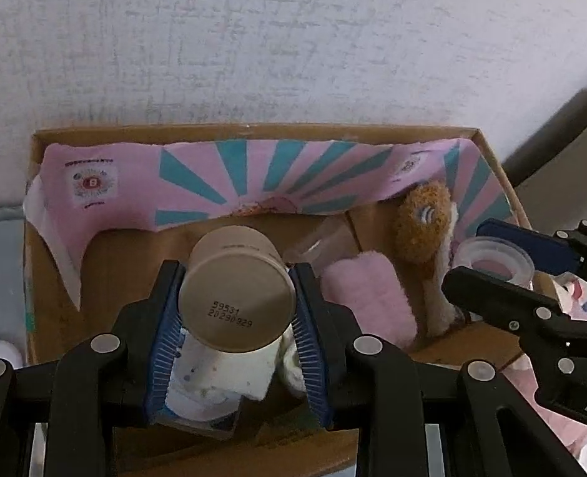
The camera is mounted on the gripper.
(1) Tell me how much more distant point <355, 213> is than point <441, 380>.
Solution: About 0.233 m
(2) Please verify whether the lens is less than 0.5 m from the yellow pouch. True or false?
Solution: No yellow pouch in view, so I can't say.
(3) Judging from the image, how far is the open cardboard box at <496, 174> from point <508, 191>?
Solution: About 0.017 m
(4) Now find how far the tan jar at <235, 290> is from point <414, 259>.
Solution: About 0.228 m
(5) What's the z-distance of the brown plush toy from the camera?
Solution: About 0.290 m
